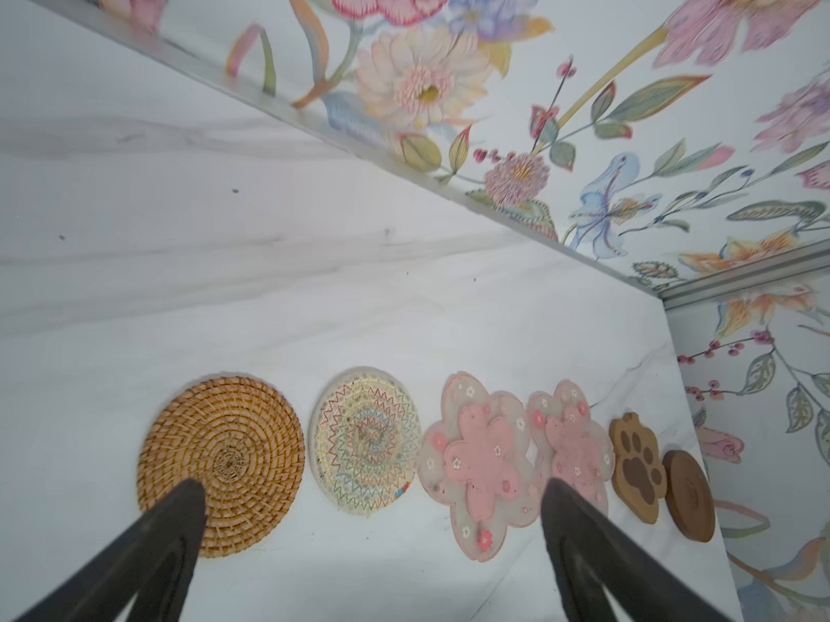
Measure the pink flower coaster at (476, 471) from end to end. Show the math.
Real span ≈ 14.5 cm
Endpoints: (442, 396), (522, 526)
Span in pixels = sqrt((522 - 442)^2 + (526 - 396)^2) = 153 px
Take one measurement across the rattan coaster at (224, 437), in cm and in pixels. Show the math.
Real span ≈ 10.8 cm
Endpoints: (160, 414), (288, 508)
Span in pixels = sqrt((288 - 160)^2 + (508 - 414)^2) = 159 px
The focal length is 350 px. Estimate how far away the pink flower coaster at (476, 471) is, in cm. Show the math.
Depth = focal length * real span / span in pixels = 350 * 14.5 / 153 = 33.2 cm
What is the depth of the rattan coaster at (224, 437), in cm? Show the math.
Depth = focal length * real span / span in pixels = 350 * 10.8 / 159 = 23.8 cm
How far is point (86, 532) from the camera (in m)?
0.201
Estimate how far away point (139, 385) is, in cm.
23.3
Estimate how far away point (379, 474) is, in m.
0.293
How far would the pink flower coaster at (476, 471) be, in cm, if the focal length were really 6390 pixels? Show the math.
Depth = focal length * real span / span in pixels = 6390 * 14.5 / 153 = 605.6 cm
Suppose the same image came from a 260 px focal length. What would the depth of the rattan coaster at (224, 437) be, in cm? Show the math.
Depth = focal length * real span / span in pixels = 260 * 10.8 / 159 = 17.7 cm
